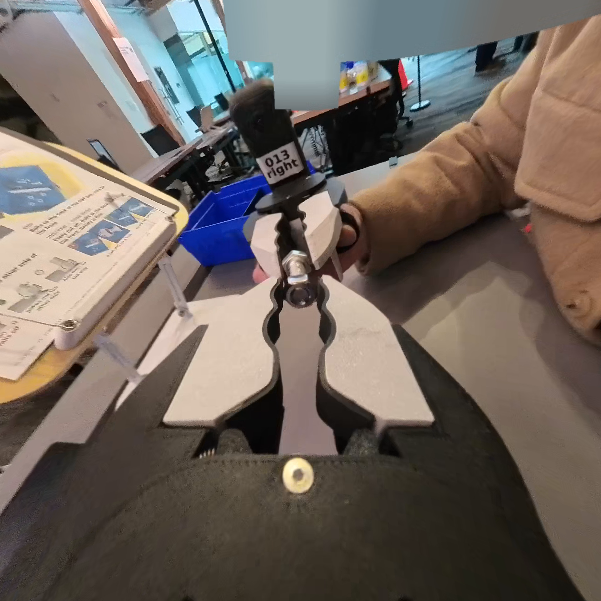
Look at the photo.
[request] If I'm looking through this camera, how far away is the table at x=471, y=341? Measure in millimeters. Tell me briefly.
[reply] Looks like 276 millimeters.
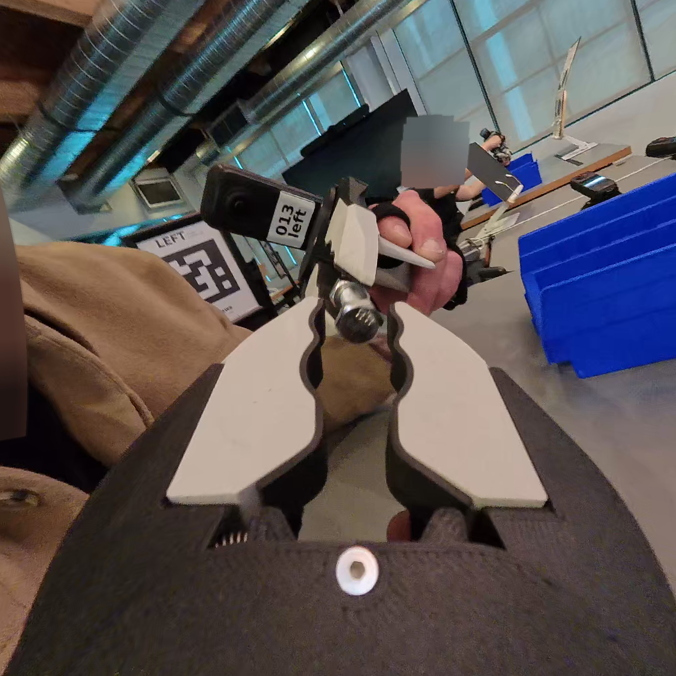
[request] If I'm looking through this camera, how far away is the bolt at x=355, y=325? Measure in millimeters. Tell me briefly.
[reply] Looks like 137 millimeters.
